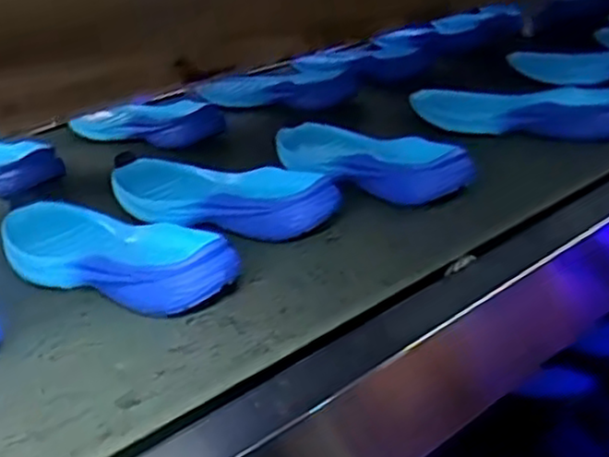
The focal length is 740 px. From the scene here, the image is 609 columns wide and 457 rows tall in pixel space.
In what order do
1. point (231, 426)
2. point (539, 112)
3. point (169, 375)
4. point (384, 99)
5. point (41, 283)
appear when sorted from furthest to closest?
point (384, 99) > point (539, 112) > point (41, 283) > point (169, 375) > point (231, 426)

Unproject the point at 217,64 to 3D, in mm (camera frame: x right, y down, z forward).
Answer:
(-21, -39, 178)

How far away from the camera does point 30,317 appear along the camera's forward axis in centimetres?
53.9

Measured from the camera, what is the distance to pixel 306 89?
3.434 feet

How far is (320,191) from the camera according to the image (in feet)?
2.036

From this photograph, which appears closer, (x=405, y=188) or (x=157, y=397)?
(x=157, y=397)

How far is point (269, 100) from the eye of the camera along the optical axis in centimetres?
107.2

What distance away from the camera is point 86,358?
0.478 metres

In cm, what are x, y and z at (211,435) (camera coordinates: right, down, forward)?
(-5.0, 11.1, 38.8)

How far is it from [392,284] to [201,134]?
43.5 centimetres

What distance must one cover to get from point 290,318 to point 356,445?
0.544m

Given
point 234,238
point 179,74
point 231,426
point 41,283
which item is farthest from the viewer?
point 234,238

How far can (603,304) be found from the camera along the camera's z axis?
1055 millimetres

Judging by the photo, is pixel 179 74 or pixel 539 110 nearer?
pixel 179 74

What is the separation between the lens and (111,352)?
48.3cm

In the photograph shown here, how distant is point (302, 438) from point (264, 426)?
0.605 m

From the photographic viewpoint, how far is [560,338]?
1.102 meters

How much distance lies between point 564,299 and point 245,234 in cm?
59.8

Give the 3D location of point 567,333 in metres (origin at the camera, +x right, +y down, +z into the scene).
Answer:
(0.383, 0.154, 1.098)

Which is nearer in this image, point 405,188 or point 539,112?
point 405,188

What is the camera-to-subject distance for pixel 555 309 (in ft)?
3.514

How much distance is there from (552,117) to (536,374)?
44.1 cm

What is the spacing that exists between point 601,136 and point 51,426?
24.46 inches
